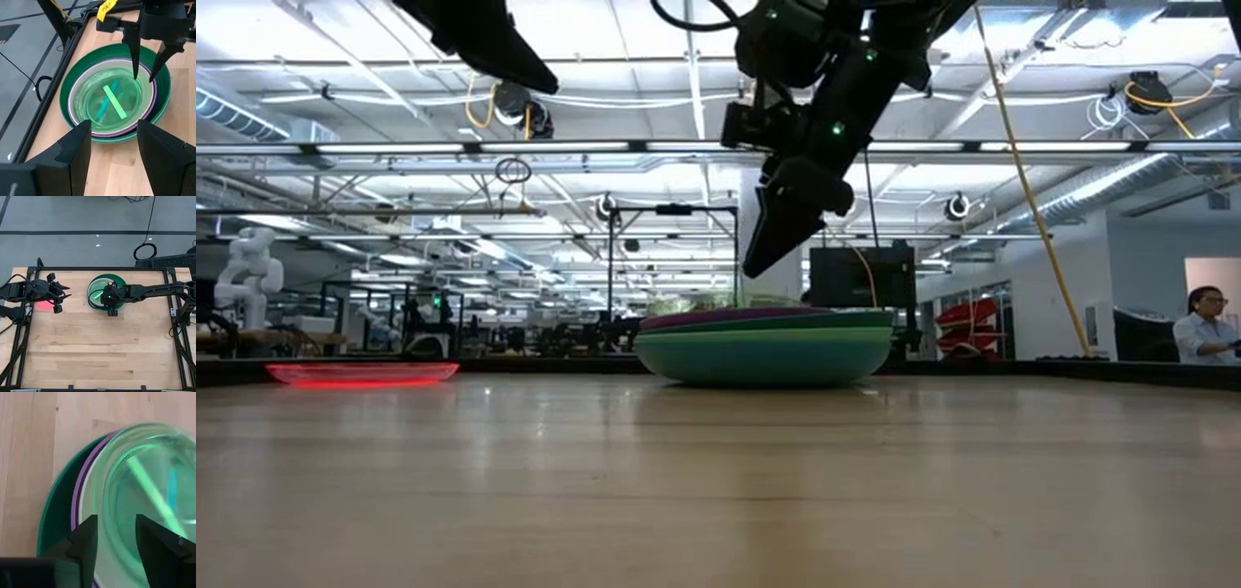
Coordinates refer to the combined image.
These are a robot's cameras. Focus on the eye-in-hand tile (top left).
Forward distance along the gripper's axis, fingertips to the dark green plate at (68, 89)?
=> Roughly 328 mm.
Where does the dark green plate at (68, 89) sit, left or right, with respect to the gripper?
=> Pretty sure it's left.
